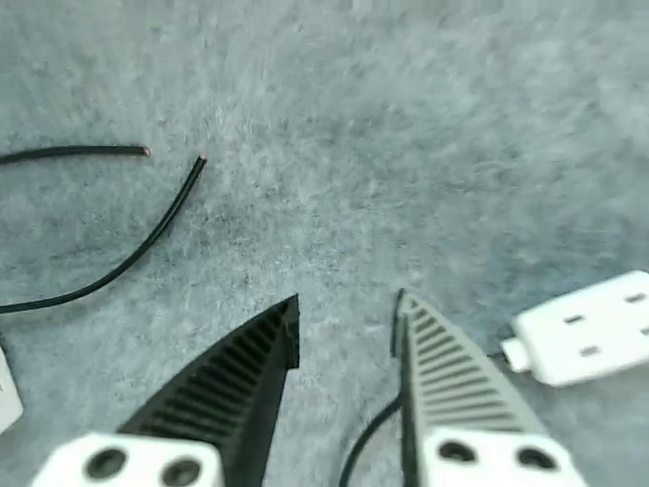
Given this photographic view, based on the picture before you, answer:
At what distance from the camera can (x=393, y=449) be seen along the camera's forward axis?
7.62 inches

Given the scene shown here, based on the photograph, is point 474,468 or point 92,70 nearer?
point 474,468

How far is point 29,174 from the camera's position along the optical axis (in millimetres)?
205

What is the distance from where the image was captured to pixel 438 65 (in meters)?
0.18

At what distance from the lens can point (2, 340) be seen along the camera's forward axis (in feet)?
0.70

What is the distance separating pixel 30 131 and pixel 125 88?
49 millimetres

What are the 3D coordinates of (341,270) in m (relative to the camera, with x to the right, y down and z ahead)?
(0.007, 0.011, 0.190)

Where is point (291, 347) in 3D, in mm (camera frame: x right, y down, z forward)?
(-9, 28, 122)

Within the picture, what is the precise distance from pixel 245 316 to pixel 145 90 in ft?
0.34

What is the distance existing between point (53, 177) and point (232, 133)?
0.09 m

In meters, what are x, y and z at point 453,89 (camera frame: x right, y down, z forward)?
(0.051, -0.060, 0.179)

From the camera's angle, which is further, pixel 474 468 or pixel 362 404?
pixel 362 404

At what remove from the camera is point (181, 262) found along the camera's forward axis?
0.20 metres

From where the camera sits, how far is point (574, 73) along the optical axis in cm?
17.3

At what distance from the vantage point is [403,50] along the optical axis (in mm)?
181

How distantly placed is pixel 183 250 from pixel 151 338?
0.04 metres

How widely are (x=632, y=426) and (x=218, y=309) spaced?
0.571 feet

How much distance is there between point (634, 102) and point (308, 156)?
124 millimetres

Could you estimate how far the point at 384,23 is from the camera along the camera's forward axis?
0.594 ft

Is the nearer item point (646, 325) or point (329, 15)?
point (646, 325)

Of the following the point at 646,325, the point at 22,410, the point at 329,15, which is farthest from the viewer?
the point at 22,410

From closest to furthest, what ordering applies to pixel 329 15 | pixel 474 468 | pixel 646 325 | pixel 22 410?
pixel 474 468 → pixel 646 325 → pixel 329 15 → pixel 22 410

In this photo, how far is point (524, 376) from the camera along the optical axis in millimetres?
184
